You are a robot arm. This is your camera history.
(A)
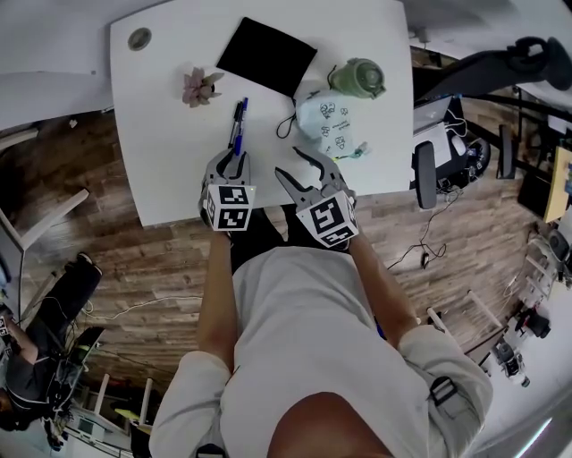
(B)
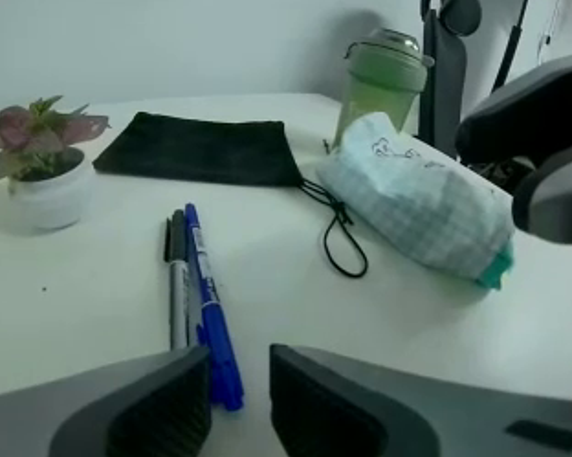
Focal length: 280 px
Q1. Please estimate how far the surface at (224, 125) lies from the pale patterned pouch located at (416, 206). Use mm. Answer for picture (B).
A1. Straight line: 247 mm.

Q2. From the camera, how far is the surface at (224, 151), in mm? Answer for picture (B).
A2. The depth is 276 mm.

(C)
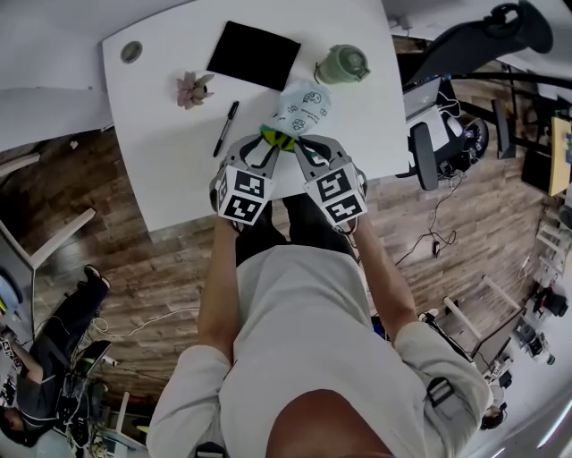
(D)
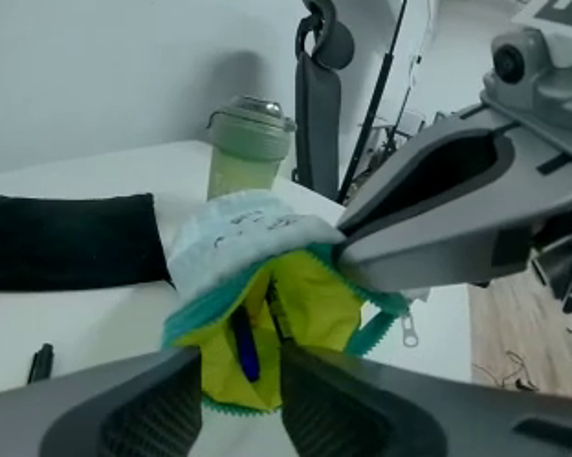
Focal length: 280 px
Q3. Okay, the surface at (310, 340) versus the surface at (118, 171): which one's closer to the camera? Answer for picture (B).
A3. That's the surface at (310, 340).

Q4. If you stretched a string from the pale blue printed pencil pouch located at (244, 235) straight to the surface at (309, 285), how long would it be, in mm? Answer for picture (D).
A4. Close to 45 mm.

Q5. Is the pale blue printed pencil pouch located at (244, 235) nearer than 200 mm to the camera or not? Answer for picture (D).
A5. yes

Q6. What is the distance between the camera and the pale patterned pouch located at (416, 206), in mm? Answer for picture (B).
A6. I'd say 196 mm.

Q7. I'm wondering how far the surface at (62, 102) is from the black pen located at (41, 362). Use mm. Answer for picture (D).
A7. Close to 452 mm.

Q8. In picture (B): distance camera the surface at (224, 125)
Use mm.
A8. The depth is 330 mm.

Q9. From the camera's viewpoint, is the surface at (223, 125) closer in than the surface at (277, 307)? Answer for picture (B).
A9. no

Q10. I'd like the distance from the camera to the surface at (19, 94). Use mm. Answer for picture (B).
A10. Around 288 mm.

